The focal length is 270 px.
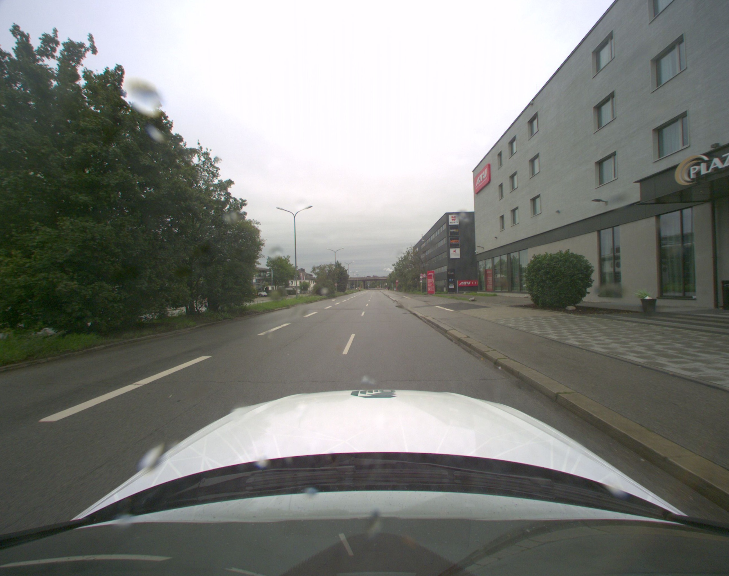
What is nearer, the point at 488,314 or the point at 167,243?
the point at 167,243

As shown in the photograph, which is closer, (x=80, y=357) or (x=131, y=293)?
(x=80, y=357)

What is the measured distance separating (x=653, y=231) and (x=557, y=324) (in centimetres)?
892

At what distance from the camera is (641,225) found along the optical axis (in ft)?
42.7

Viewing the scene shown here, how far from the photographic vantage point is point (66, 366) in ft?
18.5

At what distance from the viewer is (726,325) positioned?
269 inches

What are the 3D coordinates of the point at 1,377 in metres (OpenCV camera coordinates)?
(-6.68, 1.63, 4.95)

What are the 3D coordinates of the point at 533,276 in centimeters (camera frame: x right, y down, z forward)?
(771, -48, 1280)

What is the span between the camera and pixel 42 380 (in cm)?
474

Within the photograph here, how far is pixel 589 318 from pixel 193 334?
13457mm

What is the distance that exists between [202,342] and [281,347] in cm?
272

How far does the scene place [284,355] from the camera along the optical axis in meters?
6.34

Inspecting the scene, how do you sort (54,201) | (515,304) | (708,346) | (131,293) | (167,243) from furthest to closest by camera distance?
(515,304) → (167,243) → (131,293) → (54,201) → (708,346)

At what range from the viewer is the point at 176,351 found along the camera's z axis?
6.86 metres

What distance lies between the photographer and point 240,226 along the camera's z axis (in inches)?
541

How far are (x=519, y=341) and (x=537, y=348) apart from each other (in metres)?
0.74

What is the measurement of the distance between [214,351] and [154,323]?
5.58 meters

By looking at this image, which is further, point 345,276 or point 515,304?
point 345,276

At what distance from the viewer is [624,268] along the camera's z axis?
14.0 metres

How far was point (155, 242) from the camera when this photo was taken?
8.71 meters

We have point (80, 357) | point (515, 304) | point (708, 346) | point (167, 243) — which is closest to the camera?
point (708, 346)

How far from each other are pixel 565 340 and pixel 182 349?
9.46m

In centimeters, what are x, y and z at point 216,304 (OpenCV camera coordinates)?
(-764, 88, 1357)
